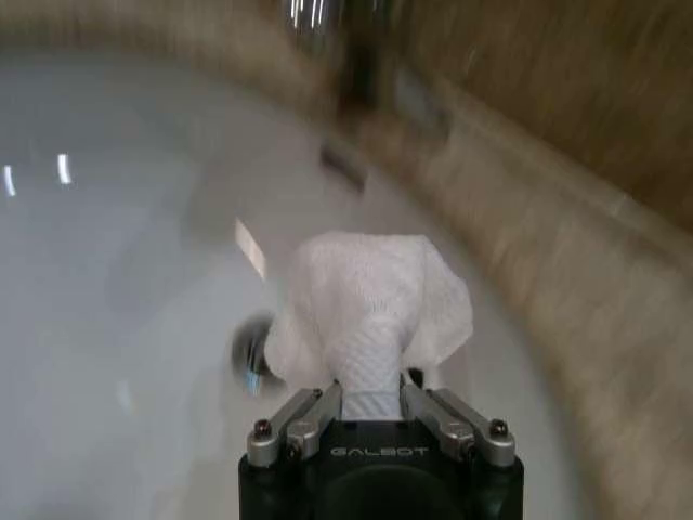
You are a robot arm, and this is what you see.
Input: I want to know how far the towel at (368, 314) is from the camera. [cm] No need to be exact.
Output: 18 cm
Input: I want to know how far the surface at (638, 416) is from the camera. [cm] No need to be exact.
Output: 20 cm
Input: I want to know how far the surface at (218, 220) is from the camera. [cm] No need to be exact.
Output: 35 cm
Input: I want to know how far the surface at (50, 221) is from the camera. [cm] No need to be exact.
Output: 30 cm
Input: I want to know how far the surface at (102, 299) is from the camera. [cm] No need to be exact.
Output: 28 cm
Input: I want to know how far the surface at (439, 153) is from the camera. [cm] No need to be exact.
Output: 29 cm
